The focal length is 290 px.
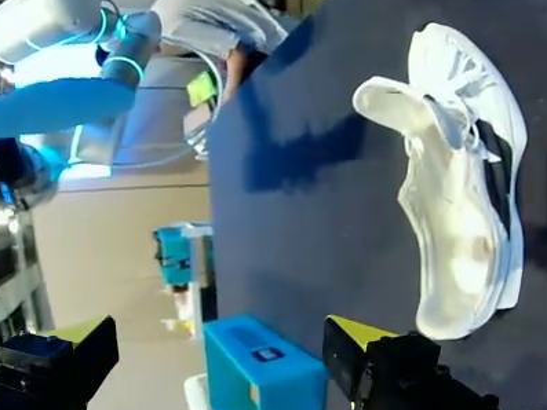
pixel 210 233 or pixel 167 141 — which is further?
pixel 167 141

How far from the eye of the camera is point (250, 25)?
3.037ft

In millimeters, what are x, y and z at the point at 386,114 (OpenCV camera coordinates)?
(84, -65, 195)

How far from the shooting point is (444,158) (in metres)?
0.252

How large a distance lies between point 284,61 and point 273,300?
21.00 inches

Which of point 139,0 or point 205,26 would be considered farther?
point 139,0

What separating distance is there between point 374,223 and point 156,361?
8.752ft

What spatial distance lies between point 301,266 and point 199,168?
1992mm

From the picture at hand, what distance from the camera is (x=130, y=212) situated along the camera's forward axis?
85.14 inches

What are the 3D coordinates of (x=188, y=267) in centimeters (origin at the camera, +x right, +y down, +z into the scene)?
(-51.8, 38.8, 170.7)

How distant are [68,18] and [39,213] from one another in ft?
7.204

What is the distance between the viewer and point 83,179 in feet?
6.318

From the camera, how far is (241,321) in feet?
2.413

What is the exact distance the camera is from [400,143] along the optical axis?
1.121ft

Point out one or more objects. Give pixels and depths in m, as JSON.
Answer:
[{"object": "shoe", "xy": [458, 204], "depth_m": 0.239}]

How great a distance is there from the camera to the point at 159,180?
2246 mm

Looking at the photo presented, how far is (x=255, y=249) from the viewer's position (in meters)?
0.739

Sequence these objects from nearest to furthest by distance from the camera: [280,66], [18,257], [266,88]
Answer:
1. [280,66]
2. [266,88]
3. [18,257]
